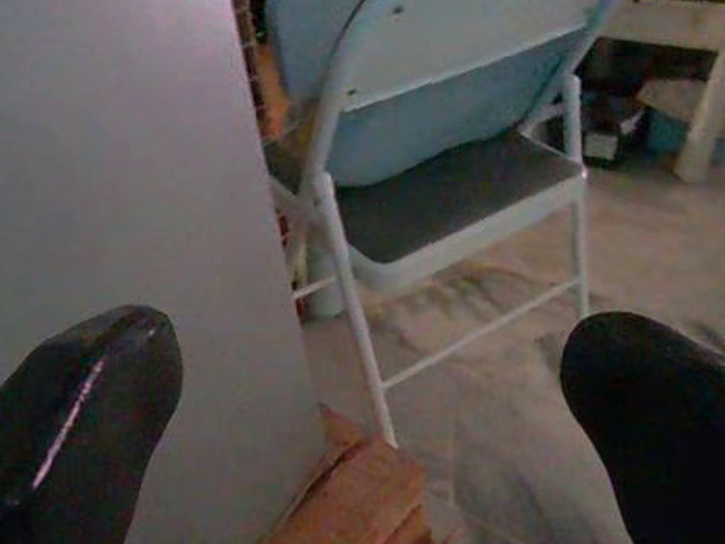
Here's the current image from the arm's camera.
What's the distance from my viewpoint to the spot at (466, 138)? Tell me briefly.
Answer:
About 93.1 cm from the camera.
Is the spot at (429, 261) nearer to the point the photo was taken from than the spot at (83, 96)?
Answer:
no
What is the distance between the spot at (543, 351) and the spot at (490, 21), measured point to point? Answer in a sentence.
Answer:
I'd say 64.2 cm.
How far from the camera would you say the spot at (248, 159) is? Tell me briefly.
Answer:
Somewhere near 50.6 cm.
